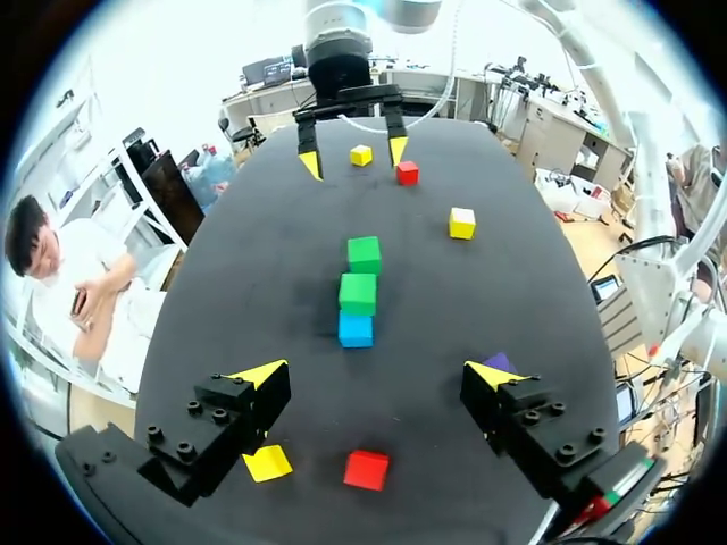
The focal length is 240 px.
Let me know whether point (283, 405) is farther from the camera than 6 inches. No.
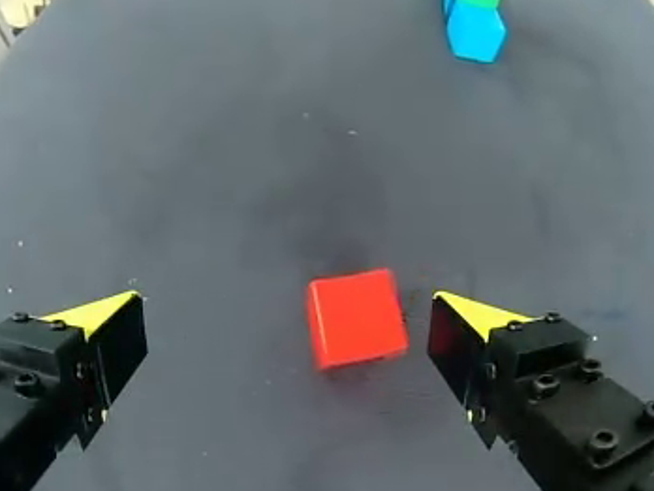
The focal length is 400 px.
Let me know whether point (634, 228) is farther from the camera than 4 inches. Yes.
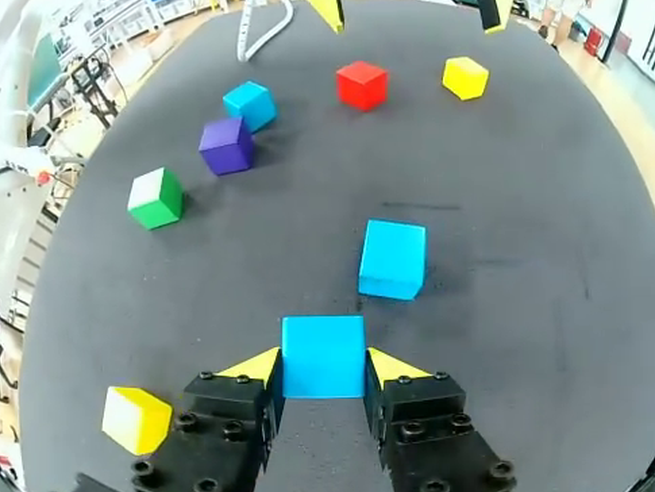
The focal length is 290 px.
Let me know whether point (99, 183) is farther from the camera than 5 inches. Yes.
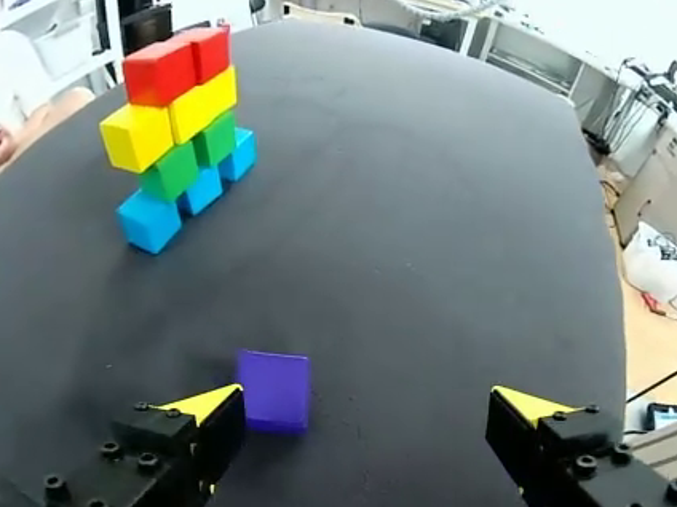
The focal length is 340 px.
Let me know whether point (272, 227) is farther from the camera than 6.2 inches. Yes.
